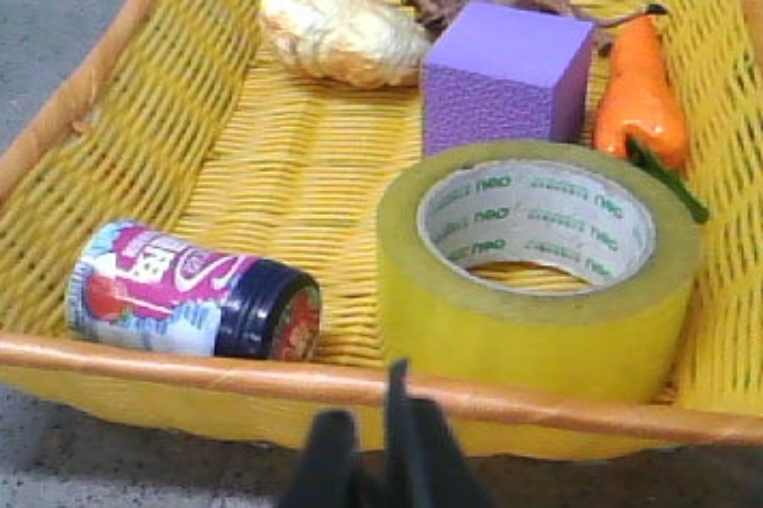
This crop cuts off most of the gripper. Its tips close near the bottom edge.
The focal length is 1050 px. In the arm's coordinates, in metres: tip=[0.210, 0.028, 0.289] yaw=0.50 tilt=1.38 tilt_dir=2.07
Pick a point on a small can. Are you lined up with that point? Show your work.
Small can: at (155, 292)
Where the gripper would land if it went straight down: below the picture
Offset right in the picture ~ -0.078 m
Offset up in the picture ~ 0.202 m
Picture right, in the arm's axes = (cos(yaw), sin(yaw)) = (cos(0.50), sin(0.50)) = (0.878, 0.479)
Picture up, in the arm's axes = (-sin(yaw), cos(yaw)) = (-0.479, 0.878)
Move = offset right * picture right + offset up * picture up = -0.078 * (0.878, 0.479) + 0.202 * (-0.479, 0.878) = (-0.165, 0.140) m
Target = tip + move = (0.210, 0.028) + (-0.165, 0.140) = (0.045, 0.168) m
Length of the move = sqrt((-0.165)**2 + 0.140**2) = 0.216 m
Lined up (within 0.02 m)? 0.216 >= 0.02, so no
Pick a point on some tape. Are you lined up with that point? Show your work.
Tape: at (573, 211)
Where the gripper would land if it went straight down: below the picture
Offset right in the picture ~ 0.072 m
Offset up in the picture ~ 0.261 m
Picture right, in the arm's axes = (cos(yaw), sin(yaw)) = (cos(0.50), sin(0.50)) = (0.878, 0.479)
Picture up, in the arm's axes = (-sin(yaw), cos(yaw)) = (-0.479, 0.878)
Move = offset right * picture right + offset up * picture up = 0.072 * (0.878, 0.479) + 0.261 * (-0.479, 0.878) = (-0.062, 0.264) m
Target = tip + move = (0.210, 0.028) + (-0.062, 0.264) = (0.148, 0.292) m
Length of the move = sqrt((-0.062)**2 + 0.264**2) = 0.271 m
Lined up (within 0.02 m)? 0.271 >= 0.02, so no
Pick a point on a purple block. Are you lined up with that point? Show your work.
Purple block: at (506, 71)
Where the gripper would land if it went straight down: below the picture
Offset right in the picture ~ 0.053 m
Offset up in the picture ~ 0.323 m
Picture right, in the arm's axes = (cos(yaw), sin(yaw)) = (cos(0.50), sin(0.50)) = (0.878, 0.479)
Picture up, in the arm's axes = (-sin(yaw), cos(yaw)) = (-0.479, 0.878)
Move = offset right * picture right + offset up * picture up = 0.053 * (0.878, 0.479) + 0.323 * (-0.479, 0.878) = (-0.108, 0.309) m
Target = tip + move = (0.210, 0.028) + (-0.108, 0.309) = (0.102, 0.337) m
Length of the move = sqrt((-0.108)**2 + 0.309**2) = 0.327 m
Lined up (within 0.02 m)? 0.327 >= 0.02, so no
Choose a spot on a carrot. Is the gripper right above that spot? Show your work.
Carrot: at (639, 110)
Where the gripper would land if it went straight down: below the picture
Offset right in the picture ~ 0.110 m
Offset up in the picture ~ 0.322 m
Picture right, in the arm's axes = (cos(yaw), sin(yaw)) = (cos(0.50), sin(0.50)) = (0.878, 0.479)
Picture up, in the arm's axes = (-sin(yaw), cos(yaw)) = (-0.479, 0.878)
Move = offset right * picture right + offset up * picture up = 0.110 * (0.878, 0.479) + 0.322 * (-0.479, 0.878) = (-0.058, 0.335) m
Target = tip + move = (0.210, 0.028) + (-0.058, 0.335) = (0.152, 0.363) m
Length of the move = sqrt((-0.058)**2 + 0.335**2) = 0.340 m
Lined up (within 0.02 m)? 0.340 >= 0.02, so no
